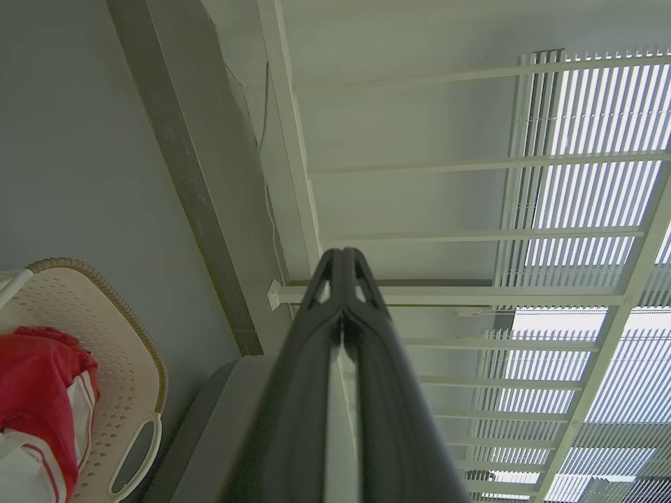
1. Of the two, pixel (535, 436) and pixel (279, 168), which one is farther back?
Pixel (535, 436).
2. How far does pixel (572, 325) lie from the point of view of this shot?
1.045 meters.
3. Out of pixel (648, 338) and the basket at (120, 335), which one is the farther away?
Pixel (648, 338).
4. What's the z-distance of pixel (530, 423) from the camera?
1.254 meters.
